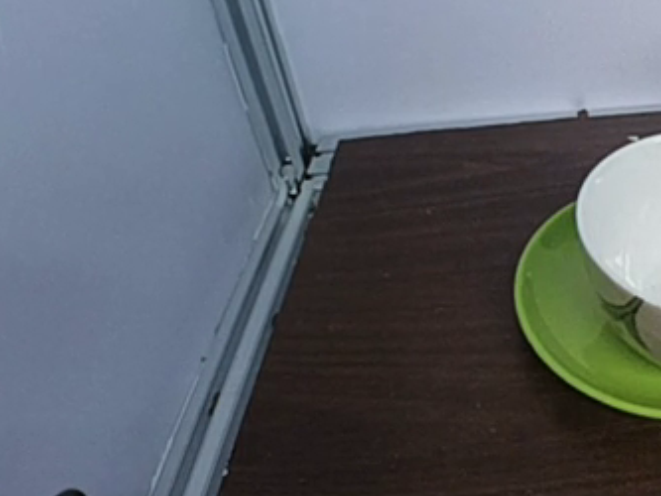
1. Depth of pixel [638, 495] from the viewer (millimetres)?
220 millimetres.
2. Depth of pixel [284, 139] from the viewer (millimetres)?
508 millimetres.
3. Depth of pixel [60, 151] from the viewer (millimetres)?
285 millimetres.
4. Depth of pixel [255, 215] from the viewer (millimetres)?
486 millimetres.
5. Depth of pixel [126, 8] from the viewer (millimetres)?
336 millimetres.
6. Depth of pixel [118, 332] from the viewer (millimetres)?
319 millimetres.
